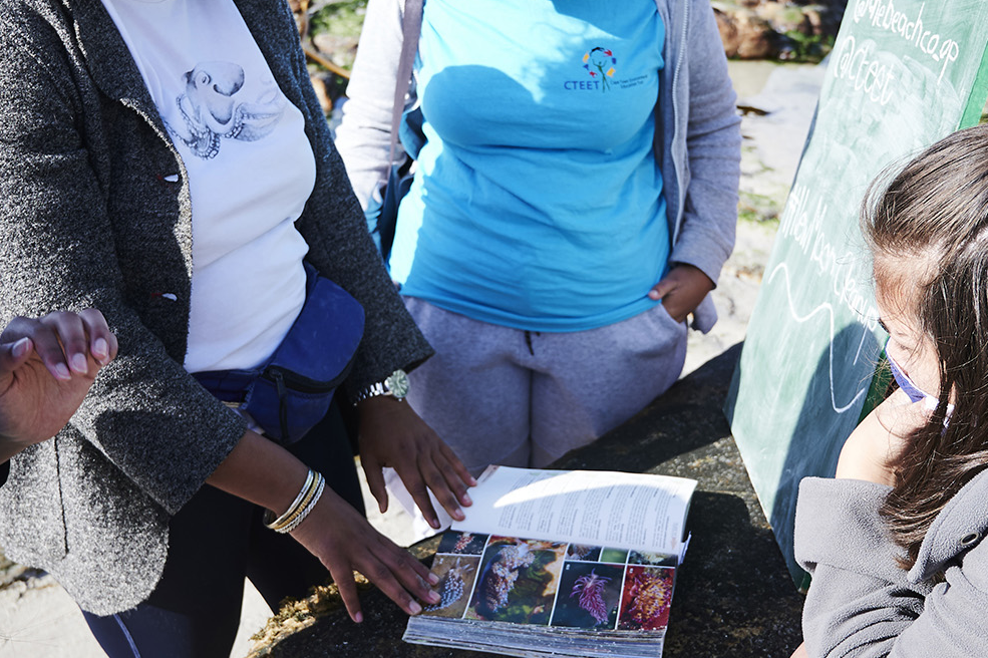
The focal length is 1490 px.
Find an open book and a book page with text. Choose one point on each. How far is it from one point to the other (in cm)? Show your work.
Open book: at (560, 569), depth ≈ 118.4 cm
Book page with text: at (570, 509), depth ≈ 124.8 cm
Offset in the image plane ≈ 4.0 cm
Depth offset = 124.8 - 118.4 = 6.4 cm
Total distance = √(offset in the image plane² + depth offset²) = √(4.0² + 6.4²) = 7.5 cm
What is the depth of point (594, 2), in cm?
147.0
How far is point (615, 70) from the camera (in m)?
1.465
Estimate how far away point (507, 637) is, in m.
1.129
